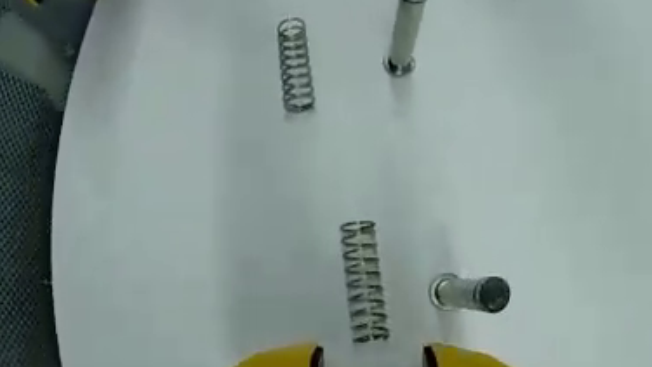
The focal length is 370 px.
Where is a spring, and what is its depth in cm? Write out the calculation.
Position in the image: (359, 233)
Edge pixels: (356, 221), (371, 340)
Span in pixels = √((371 - 356)² + (340 - 221)²) = 120 px
Physical span ≈ 5.3 cm
Depth = focal length × physical span / span in pixels = 370 × 5.3 / 120 = 16.3 cm
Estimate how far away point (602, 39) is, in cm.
20.1
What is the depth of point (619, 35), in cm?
20.4
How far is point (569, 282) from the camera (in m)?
0.157
